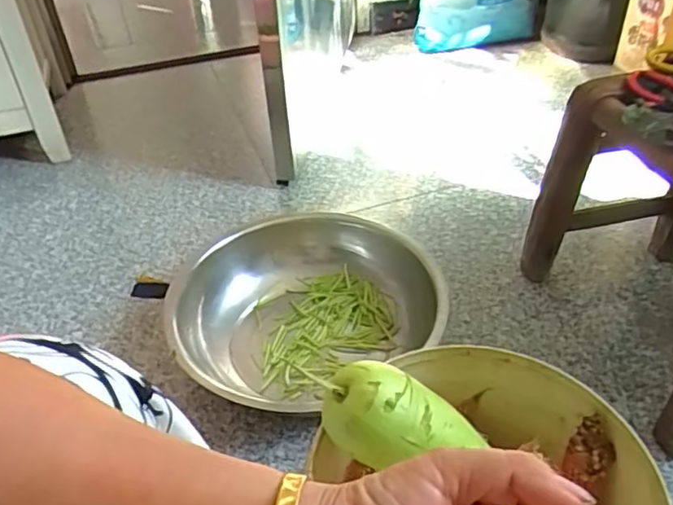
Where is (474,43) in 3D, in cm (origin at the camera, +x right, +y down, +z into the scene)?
(41.8, -63.1, 184.4)

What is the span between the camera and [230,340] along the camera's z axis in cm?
87.9

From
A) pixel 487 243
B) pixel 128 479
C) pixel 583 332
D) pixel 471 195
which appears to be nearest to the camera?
pixel 128 479

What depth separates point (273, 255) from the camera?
0.960 meters

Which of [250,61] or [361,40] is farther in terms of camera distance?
[361,40]

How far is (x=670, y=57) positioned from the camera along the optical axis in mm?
821

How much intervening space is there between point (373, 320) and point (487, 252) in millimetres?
259

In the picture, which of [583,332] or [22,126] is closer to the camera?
[583,332]

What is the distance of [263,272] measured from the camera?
0.963 meters

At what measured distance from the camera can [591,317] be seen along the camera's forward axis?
92.2 centimetres

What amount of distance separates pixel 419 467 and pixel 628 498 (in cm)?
31.4

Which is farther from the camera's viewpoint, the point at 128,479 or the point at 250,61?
the point at 250,61

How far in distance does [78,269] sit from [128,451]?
88.2cm

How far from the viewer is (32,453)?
231 mm

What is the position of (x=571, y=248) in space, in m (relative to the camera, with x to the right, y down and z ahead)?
(0.405, -0.006, 1.046)

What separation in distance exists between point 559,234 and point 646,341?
0.663 feet

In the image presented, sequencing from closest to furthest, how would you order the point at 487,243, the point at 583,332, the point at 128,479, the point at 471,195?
the point at 128,479 < the point at 583,332 < the point at 487,243 < the point at 471,195

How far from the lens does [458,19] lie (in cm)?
178.6

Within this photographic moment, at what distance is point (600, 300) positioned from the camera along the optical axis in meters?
0.950

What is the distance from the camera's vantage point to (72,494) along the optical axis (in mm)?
230

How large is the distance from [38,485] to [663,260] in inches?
40.87

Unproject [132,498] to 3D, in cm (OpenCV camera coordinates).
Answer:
(-7.8, 9.3, 23.2)

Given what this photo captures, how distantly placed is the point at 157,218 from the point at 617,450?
0.895m
